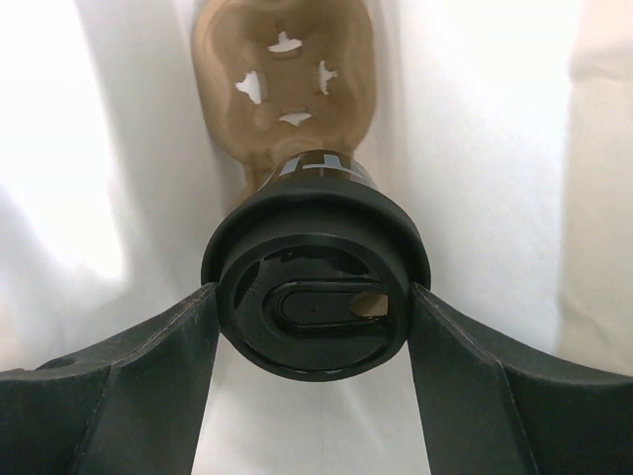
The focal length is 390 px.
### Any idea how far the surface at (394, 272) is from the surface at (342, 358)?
Around 43 millimeters

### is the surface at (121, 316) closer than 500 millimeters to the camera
Yes

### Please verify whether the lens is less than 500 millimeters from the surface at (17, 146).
Yes

